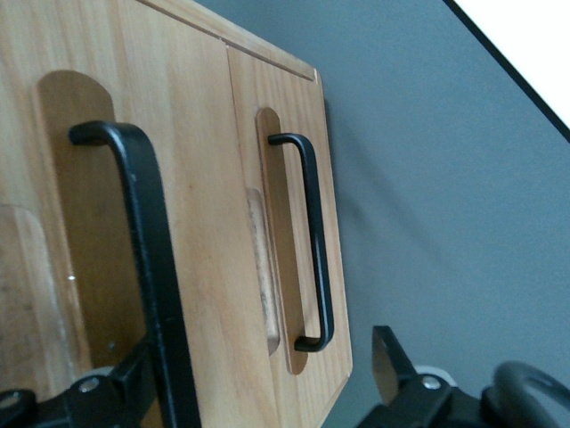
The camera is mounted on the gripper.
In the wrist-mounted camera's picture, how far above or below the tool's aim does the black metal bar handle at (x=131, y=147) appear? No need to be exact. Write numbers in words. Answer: Eight centimetres up
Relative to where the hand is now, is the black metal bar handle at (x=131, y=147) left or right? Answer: Left
